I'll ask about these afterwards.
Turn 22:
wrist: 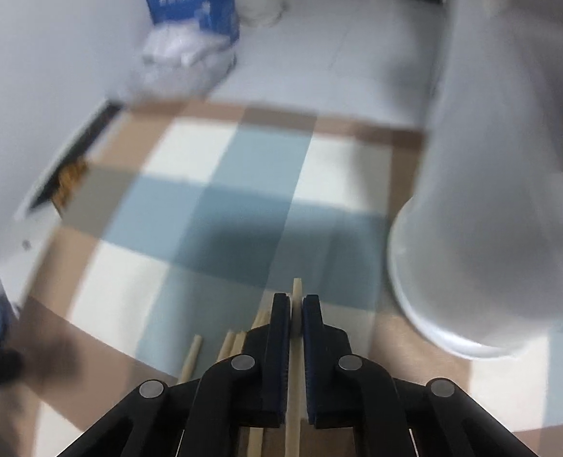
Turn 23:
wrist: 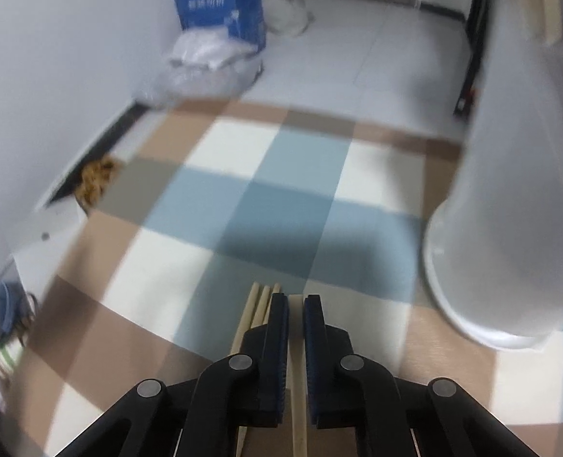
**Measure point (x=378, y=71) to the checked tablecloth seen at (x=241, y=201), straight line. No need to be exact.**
44in.

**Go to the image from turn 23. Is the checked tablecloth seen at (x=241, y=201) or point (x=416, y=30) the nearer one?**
The checked tablecloth seen at (x=241, y=201).

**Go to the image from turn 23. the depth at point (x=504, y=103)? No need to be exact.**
3in.

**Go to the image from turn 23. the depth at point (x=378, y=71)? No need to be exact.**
41in.

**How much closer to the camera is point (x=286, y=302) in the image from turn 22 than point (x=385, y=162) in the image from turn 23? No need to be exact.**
4in.

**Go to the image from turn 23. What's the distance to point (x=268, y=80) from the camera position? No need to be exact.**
41in.

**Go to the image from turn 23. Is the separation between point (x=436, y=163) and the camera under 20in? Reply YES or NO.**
YES.

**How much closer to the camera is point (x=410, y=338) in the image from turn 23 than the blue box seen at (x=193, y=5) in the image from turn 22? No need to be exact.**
28in.

